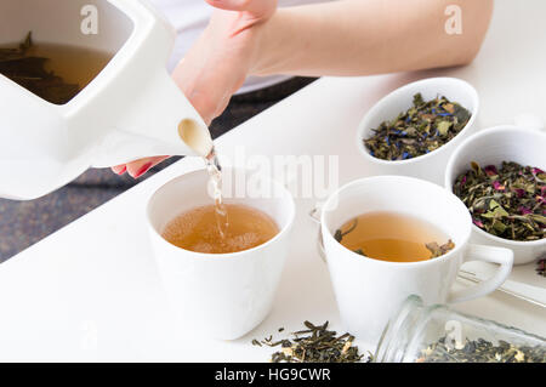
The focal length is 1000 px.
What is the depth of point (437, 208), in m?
0.588
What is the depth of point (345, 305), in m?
0.574
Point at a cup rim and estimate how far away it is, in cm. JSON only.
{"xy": [223, 254], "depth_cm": 54.8}
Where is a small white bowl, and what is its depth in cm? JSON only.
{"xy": [402, 104], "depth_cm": 72.4}
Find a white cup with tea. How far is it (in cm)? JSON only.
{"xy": [388, 273], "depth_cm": 53.5}
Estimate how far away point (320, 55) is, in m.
0.749
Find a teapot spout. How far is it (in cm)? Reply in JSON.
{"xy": [152, 124], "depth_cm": 52.1}
